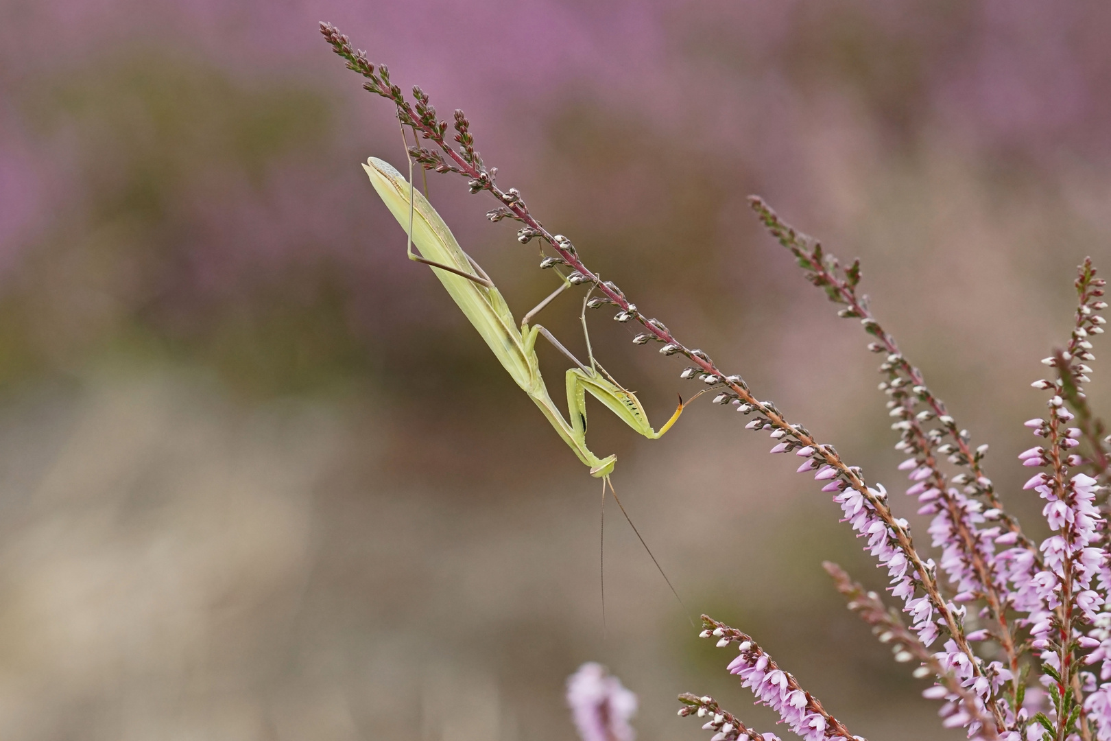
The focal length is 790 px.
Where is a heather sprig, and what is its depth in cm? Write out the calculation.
Position in the image: (926, 446)
Edge pixels: (754, 197), (1016, 694)
Apparent size = √((1016 - 754)² + (694 - 197)²) = 562 px
True size ≈ 9.2 cm
Depth = focal length × true size / apparent size = 790 × 9.2 / 562 = 12.9 cm
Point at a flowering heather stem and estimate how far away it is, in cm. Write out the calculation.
Position in the image: (734, 387)
Edge pixels: (320, 28), (978, 663)
Apparent size = √((978 - 320)² + (663 - 28)²) = 914 px
True size ≈ 15.5 cm
Depth = focal length × true size / apparent size = 790 × 15.5 / 914 = 13.4 cm
